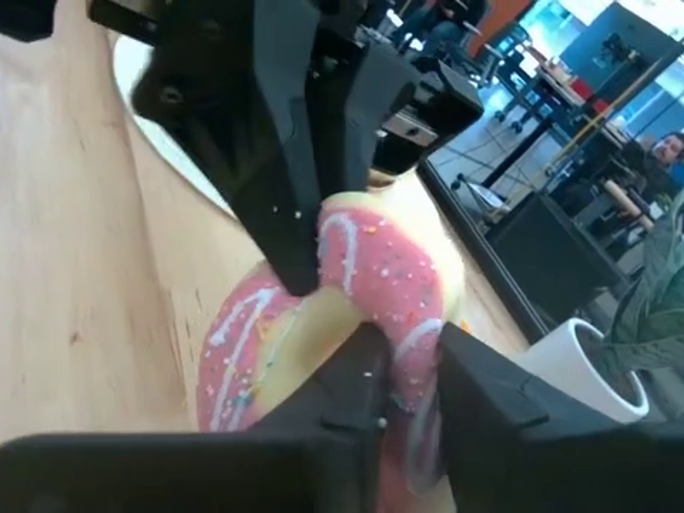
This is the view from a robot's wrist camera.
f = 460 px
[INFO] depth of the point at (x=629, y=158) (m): 2.48
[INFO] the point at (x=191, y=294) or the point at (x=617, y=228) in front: point at (x=191, y=294)
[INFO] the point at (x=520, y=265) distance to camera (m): 2.12
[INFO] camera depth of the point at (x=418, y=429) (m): 0.09
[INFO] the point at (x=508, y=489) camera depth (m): 0.06
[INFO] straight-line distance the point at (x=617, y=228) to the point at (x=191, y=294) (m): 2.68
